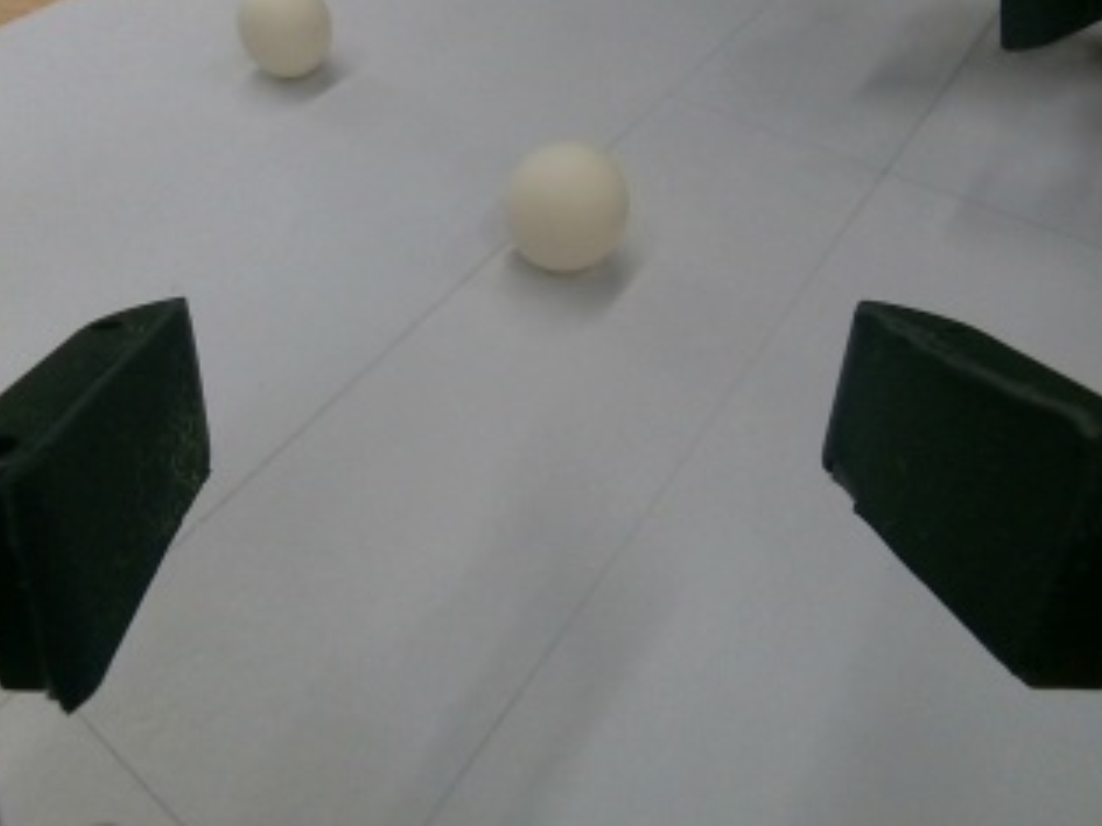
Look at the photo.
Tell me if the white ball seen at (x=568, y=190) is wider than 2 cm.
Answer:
yes
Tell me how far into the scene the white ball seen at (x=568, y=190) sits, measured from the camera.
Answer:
The white ball seen at (x=568, y=190) sits about 22.8 cm away.
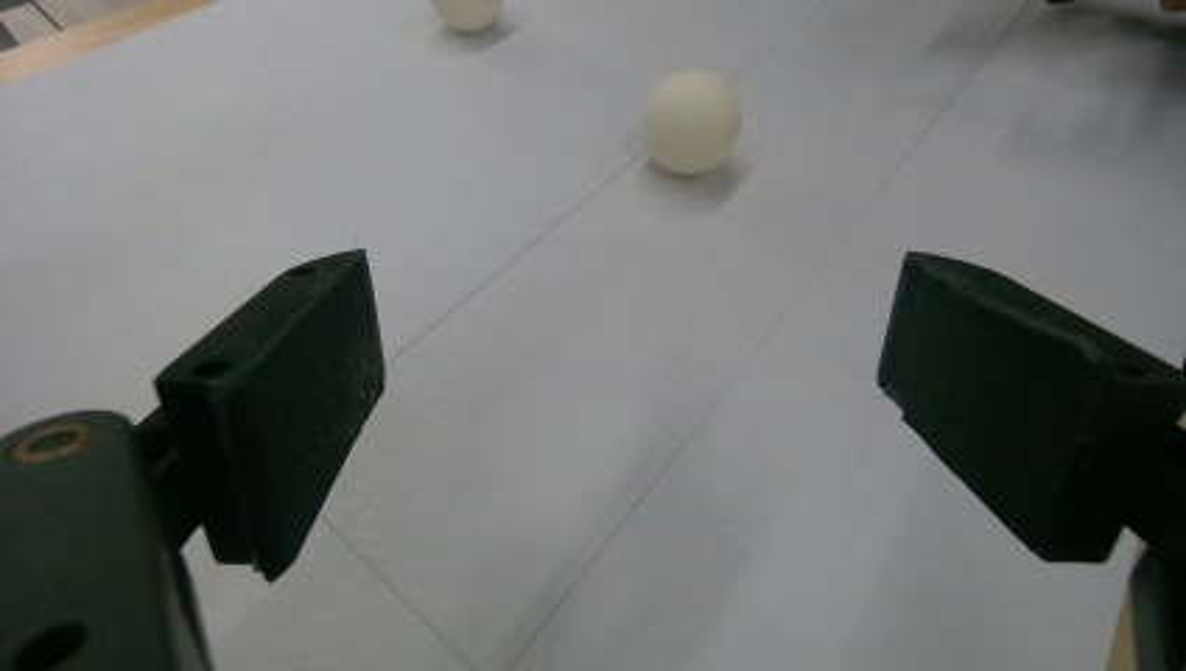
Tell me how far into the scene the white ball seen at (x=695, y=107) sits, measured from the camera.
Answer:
The white ball seen at (x=695, y=107) sits about 22.8 cm away.
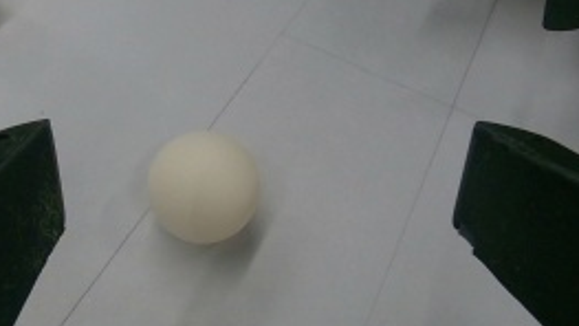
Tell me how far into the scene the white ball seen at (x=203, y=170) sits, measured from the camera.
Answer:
The white ball seen at (x=203, y=170) sits about 15.6 cm away.
